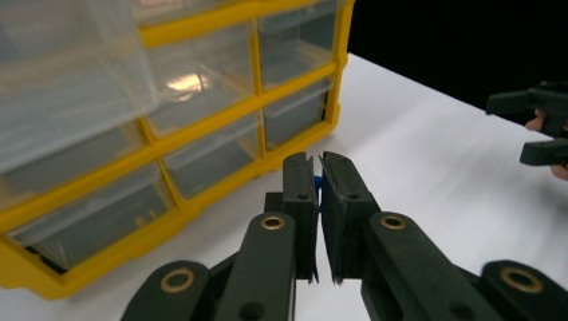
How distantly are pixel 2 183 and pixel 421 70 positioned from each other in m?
1.11

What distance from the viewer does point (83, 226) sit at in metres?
0.26

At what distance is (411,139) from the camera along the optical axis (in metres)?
0.44

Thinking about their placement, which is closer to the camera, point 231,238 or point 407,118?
point 231,238

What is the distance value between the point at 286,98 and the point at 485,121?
35.6 centimetres

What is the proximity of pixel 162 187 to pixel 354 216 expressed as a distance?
257mm

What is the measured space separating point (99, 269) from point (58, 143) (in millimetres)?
220

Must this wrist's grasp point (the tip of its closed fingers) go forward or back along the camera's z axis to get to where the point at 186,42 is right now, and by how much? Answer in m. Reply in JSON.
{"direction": "forward", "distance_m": 0.112}

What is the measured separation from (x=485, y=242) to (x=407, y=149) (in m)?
0.16

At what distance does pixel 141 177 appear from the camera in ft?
0.85

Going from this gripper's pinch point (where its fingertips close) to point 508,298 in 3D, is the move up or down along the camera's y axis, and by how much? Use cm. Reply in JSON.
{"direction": "down", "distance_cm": 1.8}

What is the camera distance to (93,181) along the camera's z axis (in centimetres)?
23.4

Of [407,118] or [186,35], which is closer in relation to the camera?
[186,35]

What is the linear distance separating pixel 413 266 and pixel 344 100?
1.585 feet

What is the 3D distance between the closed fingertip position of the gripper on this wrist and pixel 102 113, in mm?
95

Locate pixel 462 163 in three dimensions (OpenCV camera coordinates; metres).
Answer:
(0.251, 0.004, 0.407)

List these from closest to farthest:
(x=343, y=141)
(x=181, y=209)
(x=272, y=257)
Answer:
(x=272, y=257) → (x=181, y=209) → (x=343, y=141)

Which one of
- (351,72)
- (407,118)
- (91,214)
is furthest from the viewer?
(351,72)

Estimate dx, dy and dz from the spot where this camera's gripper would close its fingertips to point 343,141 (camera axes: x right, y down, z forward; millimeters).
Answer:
(80, -37, 329)

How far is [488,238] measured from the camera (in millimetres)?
326

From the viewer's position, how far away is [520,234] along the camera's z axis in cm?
32.8

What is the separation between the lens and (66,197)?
0.741ft

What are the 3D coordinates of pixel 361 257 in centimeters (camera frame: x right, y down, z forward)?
(2.2, 2.7, 8.2)

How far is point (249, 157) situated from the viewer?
36.8 centimetres

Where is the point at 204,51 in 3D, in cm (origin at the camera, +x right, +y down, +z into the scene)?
(-6.7, -9.1, 24.2)

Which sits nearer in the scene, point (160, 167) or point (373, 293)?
point (373, 293)

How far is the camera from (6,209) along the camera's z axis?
0.21 meters
